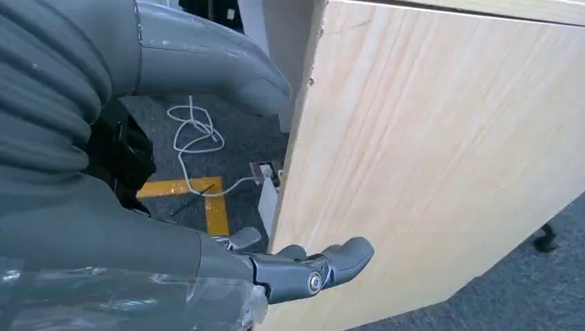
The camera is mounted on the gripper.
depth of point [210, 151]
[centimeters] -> 115
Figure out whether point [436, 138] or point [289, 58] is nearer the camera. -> point [436, 138]
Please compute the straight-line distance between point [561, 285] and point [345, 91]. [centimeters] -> 122
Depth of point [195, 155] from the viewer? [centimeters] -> 111
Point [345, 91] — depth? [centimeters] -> 23
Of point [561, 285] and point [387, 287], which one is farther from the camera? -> point [561, 285]
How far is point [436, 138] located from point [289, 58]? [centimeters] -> 81
